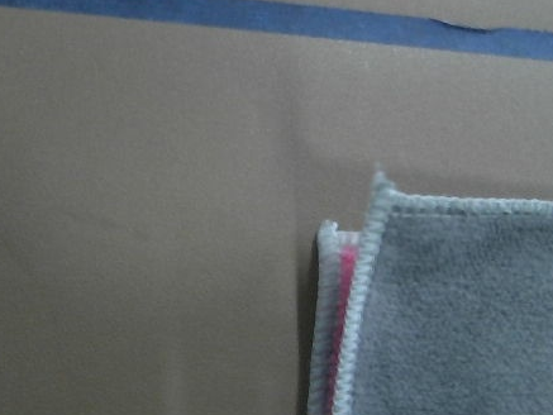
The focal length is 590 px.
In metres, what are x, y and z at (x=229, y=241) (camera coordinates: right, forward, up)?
(-0.014, 0.171, -0.010)

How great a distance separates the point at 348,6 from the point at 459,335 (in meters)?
0.108

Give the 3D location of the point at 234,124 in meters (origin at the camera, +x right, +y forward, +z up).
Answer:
(-0.012, 0.175, 0.025)

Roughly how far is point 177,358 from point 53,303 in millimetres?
37

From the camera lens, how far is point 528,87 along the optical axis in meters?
0.197

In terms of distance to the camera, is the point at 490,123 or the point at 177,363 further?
the point at 490,123

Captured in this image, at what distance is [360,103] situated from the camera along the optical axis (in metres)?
0.184

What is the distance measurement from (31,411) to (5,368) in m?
0.013

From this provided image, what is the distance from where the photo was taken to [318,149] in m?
0.179

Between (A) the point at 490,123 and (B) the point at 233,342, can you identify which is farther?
(A) the point at 490,123

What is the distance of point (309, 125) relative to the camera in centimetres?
18.0

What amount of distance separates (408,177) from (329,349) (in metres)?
0.058

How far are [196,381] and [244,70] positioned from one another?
3.62 inches

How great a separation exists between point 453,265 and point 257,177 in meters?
0.065

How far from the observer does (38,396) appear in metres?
0.157

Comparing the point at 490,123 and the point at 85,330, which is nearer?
the point at 85,330

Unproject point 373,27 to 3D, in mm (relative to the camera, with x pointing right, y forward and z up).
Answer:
(31, 187, 58)

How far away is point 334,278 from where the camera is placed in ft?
0.570

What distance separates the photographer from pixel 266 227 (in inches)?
6.85

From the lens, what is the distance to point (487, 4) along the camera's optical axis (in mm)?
197

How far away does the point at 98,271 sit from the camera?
0.535 feet
